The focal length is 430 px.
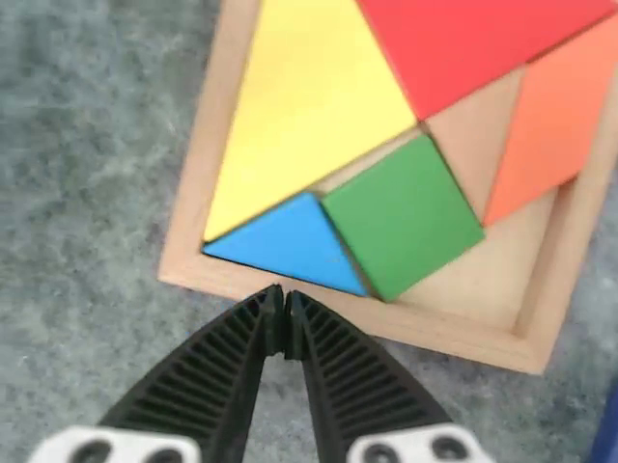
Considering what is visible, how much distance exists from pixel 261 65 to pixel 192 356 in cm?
8.1

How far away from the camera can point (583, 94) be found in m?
0.132

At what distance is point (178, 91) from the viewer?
123 mm

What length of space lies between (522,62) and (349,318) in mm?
92

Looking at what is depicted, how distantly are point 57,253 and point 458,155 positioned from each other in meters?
0.120

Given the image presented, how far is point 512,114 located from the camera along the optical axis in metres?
0.131

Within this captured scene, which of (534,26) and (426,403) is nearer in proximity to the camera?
(426,403)

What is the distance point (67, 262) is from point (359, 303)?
0.086m

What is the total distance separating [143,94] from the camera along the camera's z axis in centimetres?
12.2

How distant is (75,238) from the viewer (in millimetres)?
125

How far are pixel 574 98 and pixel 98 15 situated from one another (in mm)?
139

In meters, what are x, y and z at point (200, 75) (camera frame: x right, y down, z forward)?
(-0.033, -0.044, 0.124)

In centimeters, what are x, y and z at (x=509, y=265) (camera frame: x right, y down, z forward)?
(6.1, 1.1, 13.9)

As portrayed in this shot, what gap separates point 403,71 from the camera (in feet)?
0.414

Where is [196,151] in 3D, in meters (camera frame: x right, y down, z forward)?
(-0.035, -0.023, 0.125)

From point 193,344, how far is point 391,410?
45 millimetres

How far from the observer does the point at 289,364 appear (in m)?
0.135

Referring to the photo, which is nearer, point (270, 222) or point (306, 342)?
point (306, 342)

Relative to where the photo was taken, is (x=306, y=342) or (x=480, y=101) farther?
(x=480, y=101)

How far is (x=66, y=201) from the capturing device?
0.407 ft

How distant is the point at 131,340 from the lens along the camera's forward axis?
13.0 cm
